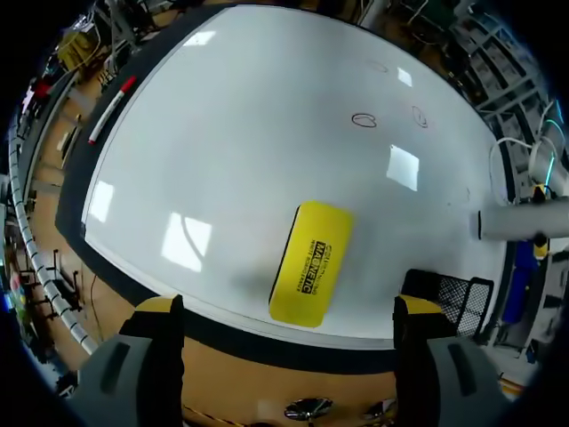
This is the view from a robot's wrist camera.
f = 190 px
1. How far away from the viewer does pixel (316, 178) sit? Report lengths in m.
0.188 m
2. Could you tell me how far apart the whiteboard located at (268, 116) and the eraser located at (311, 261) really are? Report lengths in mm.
161 mm
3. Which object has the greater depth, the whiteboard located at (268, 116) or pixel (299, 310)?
the whiteboard located at (268, 116)
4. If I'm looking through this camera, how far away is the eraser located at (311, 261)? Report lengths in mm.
154 mm
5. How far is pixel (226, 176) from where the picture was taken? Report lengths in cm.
18.0 cm
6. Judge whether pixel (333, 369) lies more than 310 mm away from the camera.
no
